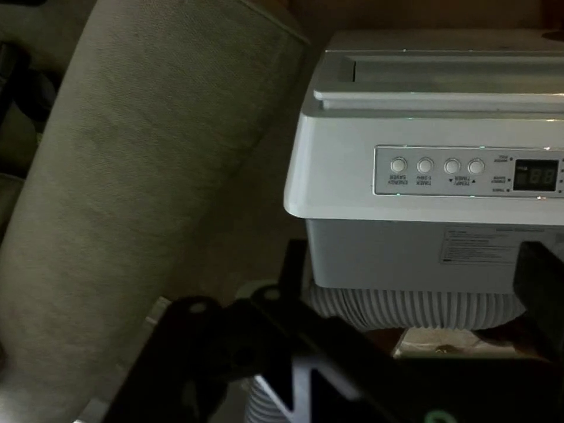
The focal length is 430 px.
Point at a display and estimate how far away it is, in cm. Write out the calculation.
Location: (534, 178)
Edges: (515, 174), (556, 175)
Span in pixels = sqrt((556 - 515)^2 + (175 - 174)^2) = 41 px
True span: about 3.8 cm
Distance from the camera = focal length * true span / span in pixels = 430 * 3.8 / 41 = 39.9 cm
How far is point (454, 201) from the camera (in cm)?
41.5
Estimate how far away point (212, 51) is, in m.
0.510
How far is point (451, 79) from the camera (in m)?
0.446
